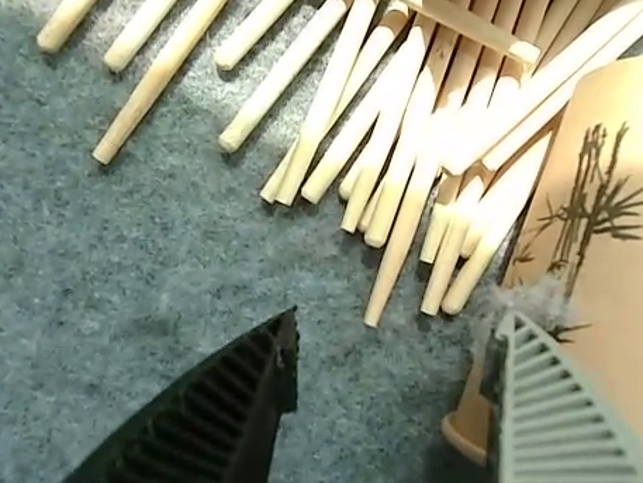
How far from the camera would you say pixel (353, 423) is?
a. 92.7cm b. 18.6cm c. 54.3cm d. 31.7cm
b. 18.6cm
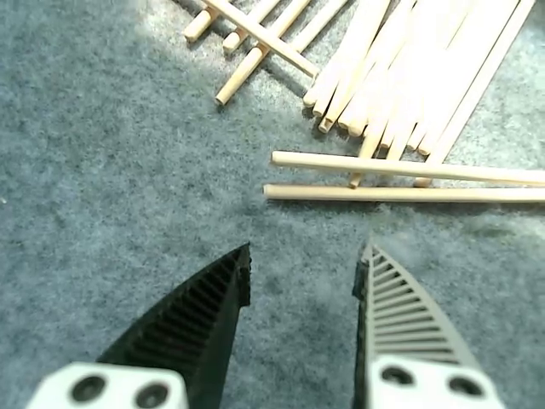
How far from the camera would you say the grey-blue felted tabletop at (102, 170) is?
a. 32.3cm b. 20.9cm c. 50.1cm
b. 20.9cm
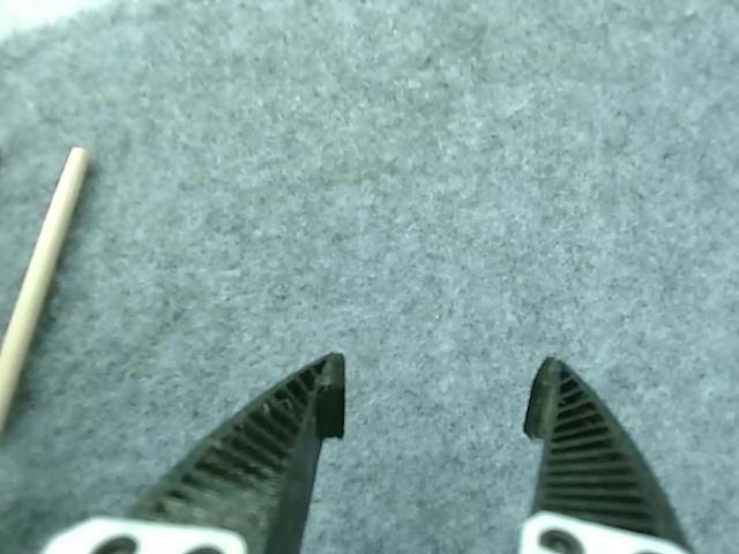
How far from the camera would you say the single chopstick at (40, 278) is?
a. 9.2cm b. 13.4cm c. 19.5cm
b. 13.4cm
